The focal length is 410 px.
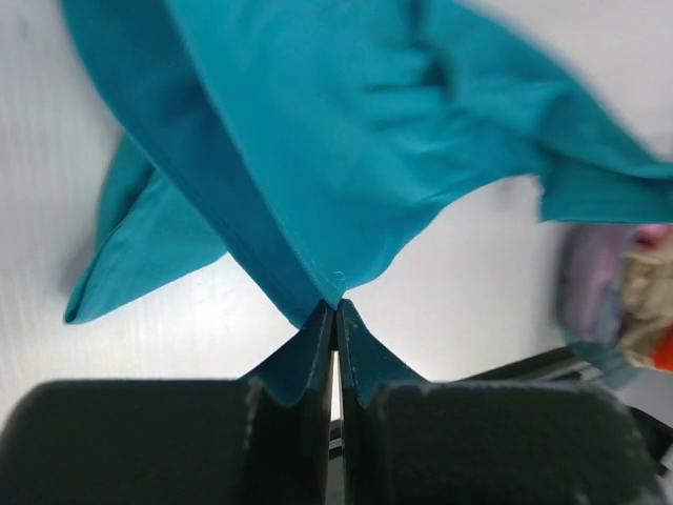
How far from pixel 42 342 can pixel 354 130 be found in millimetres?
229

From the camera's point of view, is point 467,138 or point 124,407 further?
point 467,138

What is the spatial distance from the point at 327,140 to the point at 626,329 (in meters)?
0.465

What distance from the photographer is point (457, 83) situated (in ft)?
1.027

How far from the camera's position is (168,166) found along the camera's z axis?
0.222 meters

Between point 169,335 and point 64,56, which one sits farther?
point 169,335

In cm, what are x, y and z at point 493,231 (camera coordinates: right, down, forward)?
(15.5, -2.7, 41.3)

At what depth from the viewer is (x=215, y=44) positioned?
225 millimetres

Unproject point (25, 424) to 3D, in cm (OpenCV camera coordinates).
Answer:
(-2.5, 1.3, 3.2)

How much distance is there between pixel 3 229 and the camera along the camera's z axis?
200 millimetres

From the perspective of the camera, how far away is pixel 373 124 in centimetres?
29.6

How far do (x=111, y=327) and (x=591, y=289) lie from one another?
19.36 inches

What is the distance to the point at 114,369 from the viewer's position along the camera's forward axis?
246 millimetres

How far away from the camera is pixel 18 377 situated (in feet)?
0.721

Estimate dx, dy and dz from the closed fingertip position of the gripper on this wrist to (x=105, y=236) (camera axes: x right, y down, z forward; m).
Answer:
(-0.123, -0.029, 0.069)

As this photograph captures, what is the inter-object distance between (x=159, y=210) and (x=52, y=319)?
0.082 m

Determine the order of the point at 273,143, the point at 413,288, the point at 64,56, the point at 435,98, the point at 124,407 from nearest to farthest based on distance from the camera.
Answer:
the point at 124,407
the point at 64,56
the point at 273,143
the point at 435,98
the point at 413,288

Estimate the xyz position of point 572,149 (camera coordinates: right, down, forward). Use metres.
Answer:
(0.196, -0.092, 0.343)

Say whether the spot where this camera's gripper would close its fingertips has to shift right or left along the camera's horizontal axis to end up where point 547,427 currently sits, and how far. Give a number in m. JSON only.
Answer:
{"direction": "right", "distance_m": 0.018}

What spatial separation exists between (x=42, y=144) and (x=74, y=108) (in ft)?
0.076

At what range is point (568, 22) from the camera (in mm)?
394

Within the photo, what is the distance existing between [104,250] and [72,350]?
0.065m

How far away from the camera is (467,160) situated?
0.352m

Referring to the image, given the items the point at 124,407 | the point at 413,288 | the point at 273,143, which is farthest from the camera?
the point at 413,288

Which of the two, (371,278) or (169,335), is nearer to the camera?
(169,335)

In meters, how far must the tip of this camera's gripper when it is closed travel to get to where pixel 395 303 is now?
0.222

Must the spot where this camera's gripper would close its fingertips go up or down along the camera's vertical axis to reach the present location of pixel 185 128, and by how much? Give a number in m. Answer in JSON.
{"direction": "up", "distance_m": 0.089}
